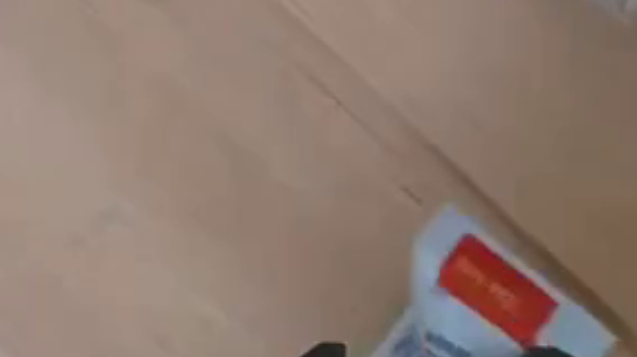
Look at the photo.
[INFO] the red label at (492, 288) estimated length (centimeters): 2
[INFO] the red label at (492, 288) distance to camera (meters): 0.11
